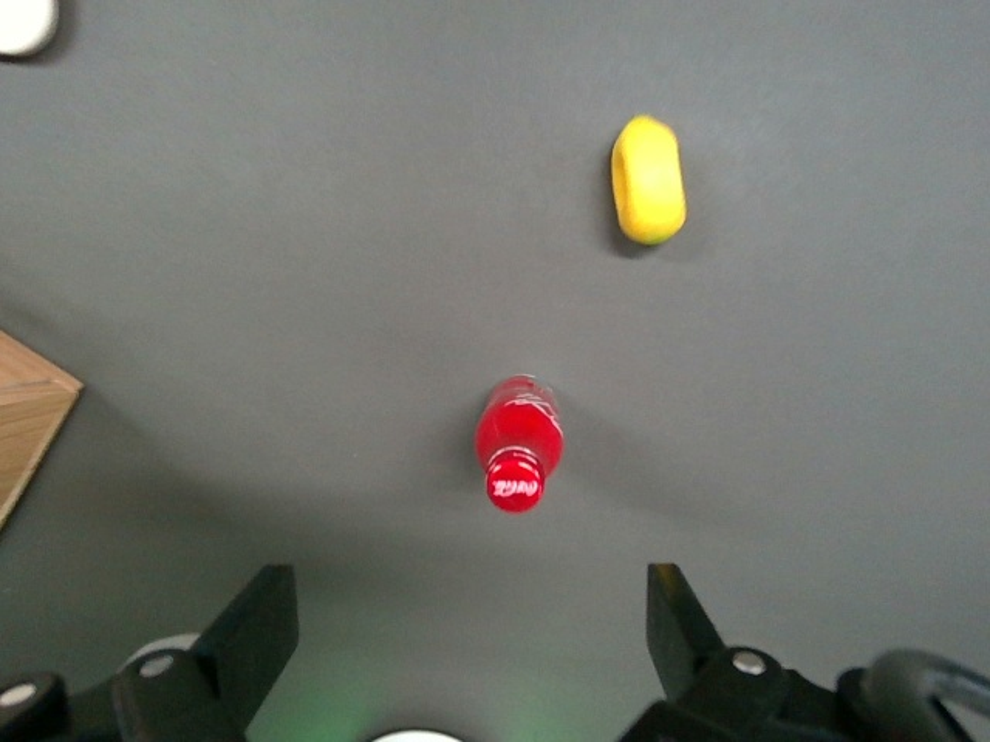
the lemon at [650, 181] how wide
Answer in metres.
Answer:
0.049 metres.
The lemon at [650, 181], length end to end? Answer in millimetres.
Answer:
89 millimetres.
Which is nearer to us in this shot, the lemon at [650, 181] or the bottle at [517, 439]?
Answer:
The bottle.
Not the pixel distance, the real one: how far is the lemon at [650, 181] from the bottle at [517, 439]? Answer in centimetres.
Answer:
20.8 centimetres.
